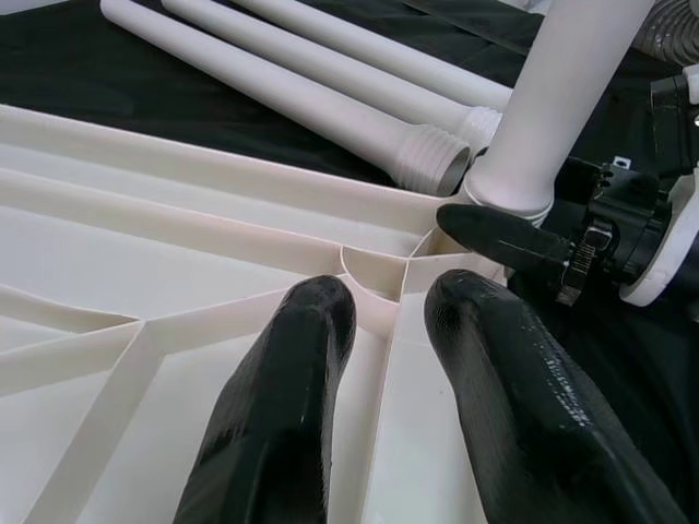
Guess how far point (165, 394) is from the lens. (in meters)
0.191

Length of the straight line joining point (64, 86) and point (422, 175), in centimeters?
30.6

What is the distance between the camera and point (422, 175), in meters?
0.279

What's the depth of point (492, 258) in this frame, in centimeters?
22.1

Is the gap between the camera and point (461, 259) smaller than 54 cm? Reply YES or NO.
YES

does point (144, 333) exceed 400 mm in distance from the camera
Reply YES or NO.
NO

